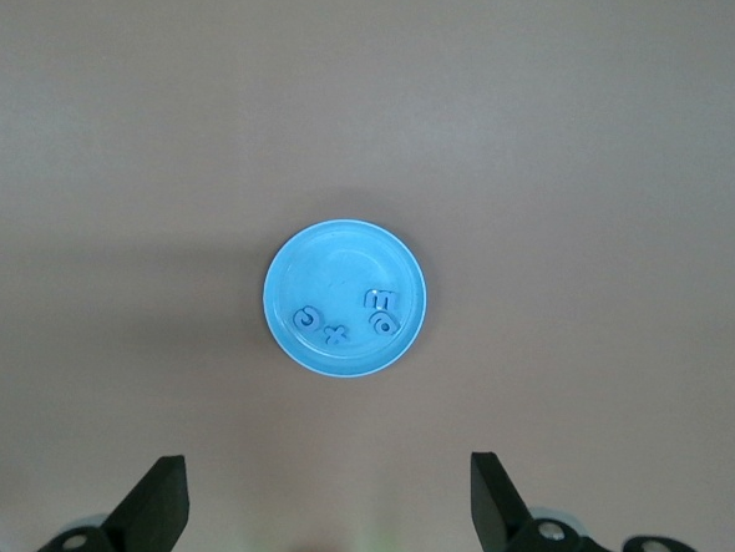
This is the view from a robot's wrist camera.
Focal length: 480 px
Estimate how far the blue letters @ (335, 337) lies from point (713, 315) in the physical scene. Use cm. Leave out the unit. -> 48.5
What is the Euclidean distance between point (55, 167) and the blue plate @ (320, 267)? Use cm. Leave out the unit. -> 33.9
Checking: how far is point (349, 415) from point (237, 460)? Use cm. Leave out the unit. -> 16.8
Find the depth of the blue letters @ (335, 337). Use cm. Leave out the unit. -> 61.3
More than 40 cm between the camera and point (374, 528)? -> yes
